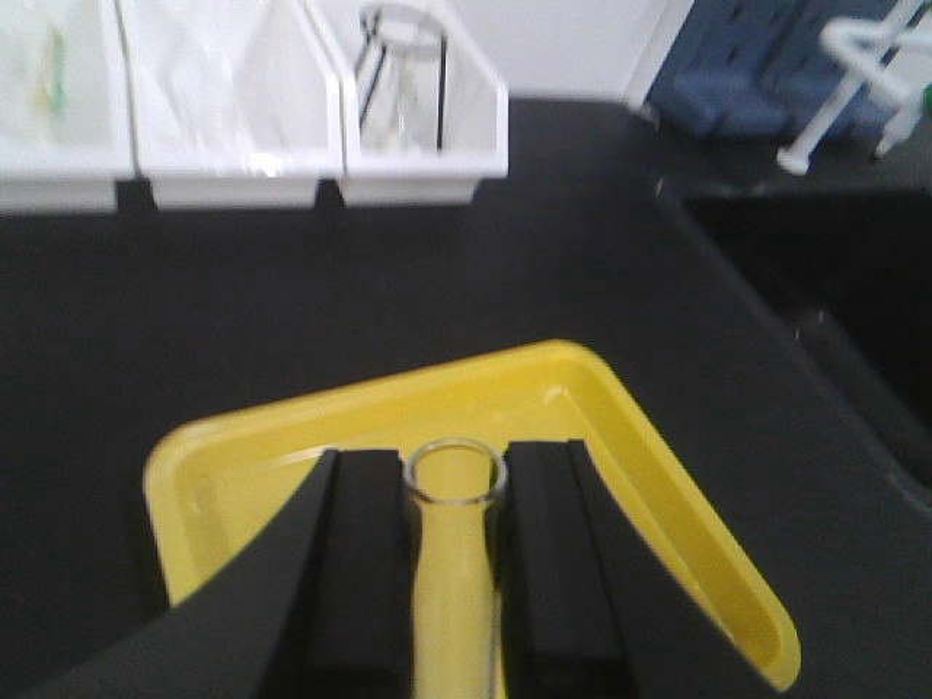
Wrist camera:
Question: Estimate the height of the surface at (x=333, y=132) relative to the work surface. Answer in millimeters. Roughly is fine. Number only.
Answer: 76

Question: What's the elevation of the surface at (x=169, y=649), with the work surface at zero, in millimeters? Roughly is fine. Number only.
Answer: 327

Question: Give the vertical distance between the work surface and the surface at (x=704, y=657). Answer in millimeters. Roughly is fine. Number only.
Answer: 337

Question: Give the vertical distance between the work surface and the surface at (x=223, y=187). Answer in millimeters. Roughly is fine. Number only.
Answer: 25

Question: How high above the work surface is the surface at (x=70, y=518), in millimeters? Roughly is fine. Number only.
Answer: 0

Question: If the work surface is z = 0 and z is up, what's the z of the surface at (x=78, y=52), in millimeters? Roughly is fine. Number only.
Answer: 85

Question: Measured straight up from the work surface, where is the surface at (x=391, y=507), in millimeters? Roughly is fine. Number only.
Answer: 311

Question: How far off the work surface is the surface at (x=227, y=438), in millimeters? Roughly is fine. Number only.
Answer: 31

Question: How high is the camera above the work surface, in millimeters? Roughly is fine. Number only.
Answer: 402

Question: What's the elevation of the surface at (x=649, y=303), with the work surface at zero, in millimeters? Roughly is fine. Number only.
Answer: 0

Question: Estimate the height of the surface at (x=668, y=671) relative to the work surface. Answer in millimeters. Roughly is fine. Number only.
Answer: 337

